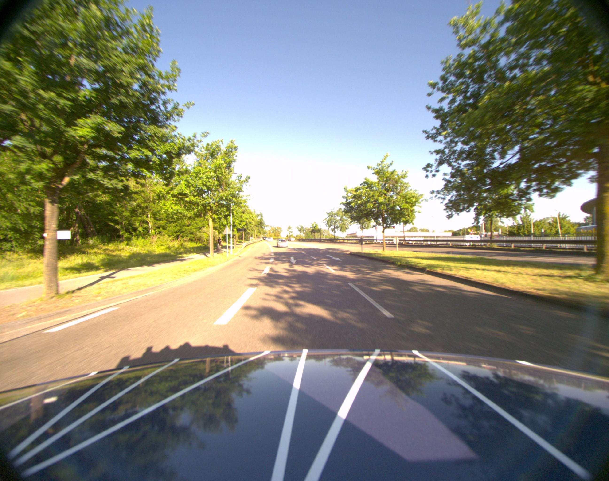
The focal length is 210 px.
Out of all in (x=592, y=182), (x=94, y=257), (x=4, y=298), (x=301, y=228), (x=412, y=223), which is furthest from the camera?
(x=301, y=228)

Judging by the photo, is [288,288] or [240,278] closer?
[288,288]

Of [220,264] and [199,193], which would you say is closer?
[220,264]

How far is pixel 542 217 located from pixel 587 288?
41.0 metres

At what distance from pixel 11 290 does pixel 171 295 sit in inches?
214

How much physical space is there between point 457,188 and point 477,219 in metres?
17.3

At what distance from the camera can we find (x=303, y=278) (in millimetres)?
9073

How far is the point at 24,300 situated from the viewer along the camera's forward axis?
648 centimetres

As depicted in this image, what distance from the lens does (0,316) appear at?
510 centimetres

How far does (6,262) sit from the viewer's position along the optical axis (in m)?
11.4

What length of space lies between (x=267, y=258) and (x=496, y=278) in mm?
15842

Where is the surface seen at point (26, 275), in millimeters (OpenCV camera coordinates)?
(-12307, 1437, 9415)

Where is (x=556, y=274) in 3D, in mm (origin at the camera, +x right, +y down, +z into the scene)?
(8253, 1029, 7049)

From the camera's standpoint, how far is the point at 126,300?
21.2ft

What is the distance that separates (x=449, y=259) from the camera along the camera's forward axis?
1209cm

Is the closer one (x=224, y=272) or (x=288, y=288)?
(x=288, y=288)

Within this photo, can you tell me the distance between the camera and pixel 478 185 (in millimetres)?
7599

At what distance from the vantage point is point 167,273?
10.5 meters

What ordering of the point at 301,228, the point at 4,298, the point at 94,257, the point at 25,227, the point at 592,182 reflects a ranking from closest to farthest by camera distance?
1. the point at 592,182
2. the point at 4,298
3. the point at 25,227
4. the point at 94,257
5. the point at 301,228

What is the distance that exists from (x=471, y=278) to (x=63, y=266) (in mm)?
19915

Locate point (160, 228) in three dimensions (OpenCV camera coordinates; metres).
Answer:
(-19.22, -1.93, 28.29)

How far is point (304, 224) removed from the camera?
3091 inches

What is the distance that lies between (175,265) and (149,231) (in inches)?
845
